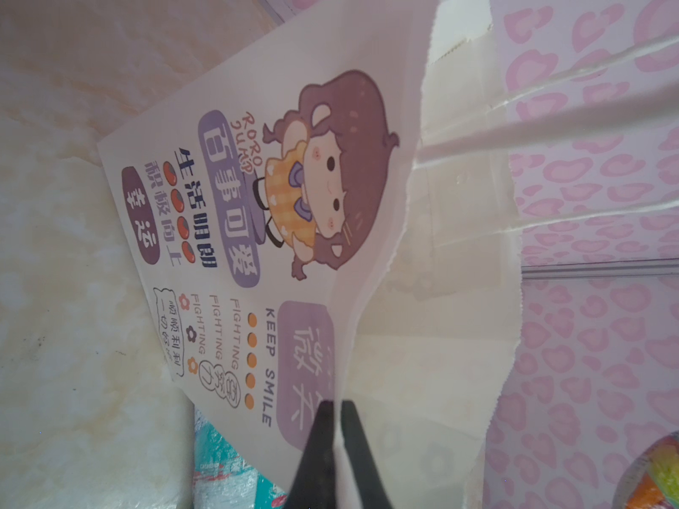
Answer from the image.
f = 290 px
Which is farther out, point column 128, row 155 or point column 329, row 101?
Of point column 128, row 155 and point column 329, row 101, the camera is farther from point column 128, row 155.
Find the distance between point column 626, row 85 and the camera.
Relative to the camera, point column 626, row 85 sits at a depth of 40.1cm.
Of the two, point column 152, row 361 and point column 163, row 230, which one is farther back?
When point column 152, row 361 and point column 163, row 230 are compared by camera distance, the farther is point column 152, row 361.
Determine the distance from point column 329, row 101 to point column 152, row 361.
The distance of point column 329, row 101 from point column 152, row 361 is about 27.3cm.
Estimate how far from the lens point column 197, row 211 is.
The z-distance from the camera to point column 197, row 211 is 16.8cm.
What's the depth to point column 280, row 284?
The camera sees point column 280, row 284 at a depth of 13.2cm.
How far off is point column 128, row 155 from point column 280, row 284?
distance from point column 280, row 284 to point column 128, row 155 is roughly 16.9cm
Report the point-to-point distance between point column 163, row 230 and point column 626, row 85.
A string stretched from point column 163, row 230 to point column 626, row 85 would measure 59.7cm.
